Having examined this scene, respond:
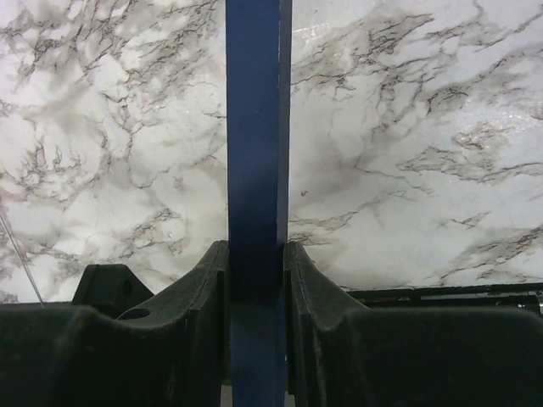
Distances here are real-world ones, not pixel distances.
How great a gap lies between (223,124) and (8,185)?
0.351 meters

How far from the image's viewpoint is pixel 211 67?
0.271 metres

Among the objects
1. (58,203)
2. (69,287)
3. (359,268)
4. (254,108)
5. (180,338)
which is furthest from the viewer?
(69,287)

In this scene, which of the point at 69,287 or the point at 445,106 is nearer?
the point at 445,106

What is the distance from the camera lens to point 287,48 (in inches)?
4.55

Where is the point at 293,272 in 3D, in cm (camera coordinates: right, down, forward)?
(0.6, 2.1, 10.3)

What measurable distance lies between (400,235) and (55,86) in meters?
0.366

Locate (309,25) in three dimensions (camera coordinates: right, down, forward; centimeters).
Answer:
(2.5, -12.7, 23.2)

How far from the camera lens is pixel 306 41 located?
237mm

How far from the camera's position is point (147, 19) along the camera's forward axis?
27.2 centimetres

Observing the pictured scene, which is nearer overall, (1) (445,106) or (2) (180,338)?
(2) (180,338)

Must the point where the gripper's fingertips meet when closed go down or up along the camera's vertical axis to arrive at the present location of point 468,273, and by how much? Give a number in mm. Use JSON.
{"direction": "down", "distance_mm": 36}

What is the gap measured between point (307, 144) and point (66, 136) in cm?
27.4

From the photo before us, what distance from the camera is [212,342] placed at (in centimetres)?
8.9

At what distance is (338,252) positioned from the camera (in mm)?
305

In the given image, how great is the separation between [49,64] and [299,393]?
1.269 ft

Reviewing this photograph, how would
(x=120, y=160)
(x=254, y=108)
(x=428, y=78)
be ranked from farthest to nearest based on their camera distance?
(x=120, y=160), (x=428, y=78), (x=254, y=108)

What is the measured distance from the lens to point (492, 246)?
254 millimetres

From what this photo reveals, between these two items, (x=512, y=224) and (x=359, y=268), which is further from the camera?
(x=359, y=268)

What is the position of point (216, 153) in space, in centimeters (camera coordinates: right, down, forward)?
(-5.2, -4.8, 30.5)

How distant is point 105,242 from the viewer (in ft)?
1.385

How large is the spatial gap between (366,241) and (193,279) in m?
0.220

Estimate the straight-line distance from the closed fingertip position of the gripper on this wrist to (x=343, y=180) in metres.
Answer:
0.145

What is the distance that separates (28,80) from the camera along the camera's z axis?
1.143 feet

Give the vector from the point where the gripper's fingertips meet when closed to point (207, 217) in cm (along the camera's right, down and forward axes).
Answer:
(-6.2, -0.7, 19.3)

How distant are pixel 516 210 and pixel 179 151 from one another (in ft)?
0.927

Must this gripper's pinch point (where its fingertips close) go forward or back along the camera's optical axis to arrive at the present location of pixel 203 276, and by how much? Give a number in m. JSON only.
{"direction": "back", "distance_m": 0.050}
